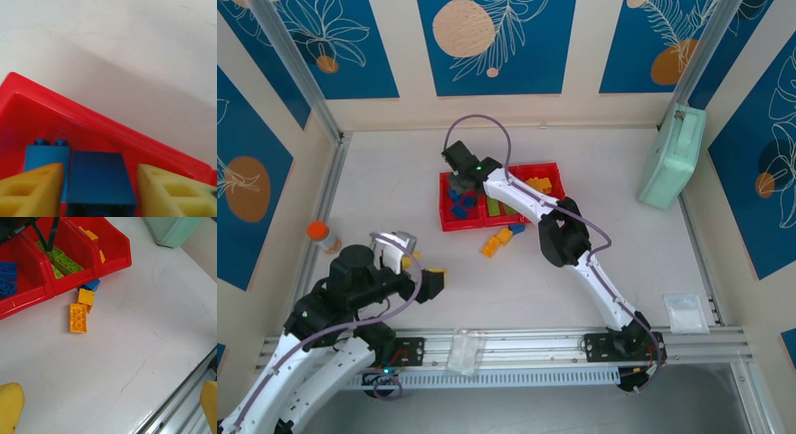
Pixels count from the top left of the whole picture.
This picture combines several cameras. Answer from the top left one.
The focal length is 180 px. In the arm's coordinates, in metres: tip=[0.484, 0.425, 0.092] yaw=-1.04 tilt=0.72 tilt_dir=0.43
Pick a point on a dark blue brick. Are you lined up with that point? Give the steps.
Dark blue brick: at (99, 178)
Spot straight below the gripper: (100, 172)
Gap right in the image ≈ -0.002 m
Gap up in the image ≈ -0.003 m
Image right, in the arm's axes = (cos(yaw), sin(yaw)) = (cos(-1.04), sin(-1.04)) = (0.506, -0.862)
Image up, in the arm's axes = (-sin(yaw), cos(yaw)) = (0.862, 0.506)
Move = gap right × image right + gap up × image up = -0.002 × (0.506, -0.862) + (-0.003) × (0.862, 0.506) = (-0.004, 0.000) m
New position = tip + move = (0.484, 0.425) + (-0.004, 0.000) = (0.480, 0.425) m
Distance to move = √((-0.004)² + 0.000²) = 0.004 m
Lined up (within 0.02 m)? 0.004 < 0.02, so yes
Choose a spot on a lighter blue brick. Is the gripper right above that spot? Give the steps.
Lighter blue brick: at (47, 156)
Spot straight below the gripper: (100, 172)
Gap right in the image ≈ -0.035 m
Gap up in the image ≈ 0.007 m
Image right, in the arm's axes = (cos(yaw), sin(yaw)) = (cos(-1.04), sin(-1.04)) = (0.506, -0.862)
Image up, in the arm's axes = (-sin(yaw), cos(yaw)) = (0.862, 0.506)
Move = gap right × image right + gap up × image up = -0.035 × (0.506, -0.862) + 0.007 × (0.862, 0.506) = (-0.012, 0.034) m
New position = tip + move = (0.484, 0.425) + (-0.012, 0.034) = (0.472, 0.459) m
Distance to move = √((-0.012)² + 0.034²) = 0.036 m
Lined up (within 0.02 m)? 0.036 ≥ 0.02, so no
